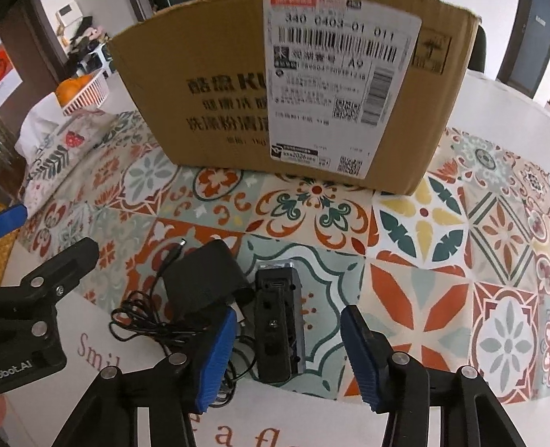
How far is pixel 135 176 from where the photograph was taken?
248mm

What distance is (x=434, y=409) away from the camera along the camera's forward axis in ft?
0.331

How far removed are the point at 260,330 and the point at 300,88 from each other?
0.135 m

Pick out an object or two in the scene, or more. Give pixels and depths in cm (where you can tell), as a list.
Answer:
- tangled black cable [146,325]
- patterned tablecloth [424,221]: 17.0 cm
- black power adapter [205,281]: 14.3 cm

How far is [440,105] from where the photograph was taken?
102mm

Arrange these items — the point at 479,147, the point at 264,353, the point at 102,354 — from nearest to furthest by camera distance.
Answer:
the point at 264,353
the point at 102,354
the point at 479,147

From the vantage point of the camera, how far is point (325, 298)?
0.154 metres

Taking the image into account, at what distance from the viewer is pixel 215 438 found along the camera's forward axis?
4.49 inches

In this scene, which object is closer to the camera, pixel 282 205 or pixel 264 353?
pixel 264 353

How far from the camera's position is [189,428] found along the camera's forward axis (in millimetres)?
44

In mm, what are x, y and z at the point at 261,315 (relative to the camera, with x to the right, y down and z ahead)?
(-7, 47, 121)

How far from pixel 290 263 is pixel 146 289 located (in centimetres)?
12.0

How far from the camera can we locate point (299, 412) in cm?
11.8

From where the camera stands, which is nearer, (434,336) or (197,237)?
(434,336)

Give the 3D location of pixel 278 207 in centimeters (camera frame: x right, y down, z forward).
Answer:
(0.3, -1.3, 19.4)

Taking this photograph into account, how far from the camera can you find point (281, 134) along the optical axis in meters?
0.165

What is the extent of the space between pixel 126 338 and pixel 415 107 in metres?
0.259

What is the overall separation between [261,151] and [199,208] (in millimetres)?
72
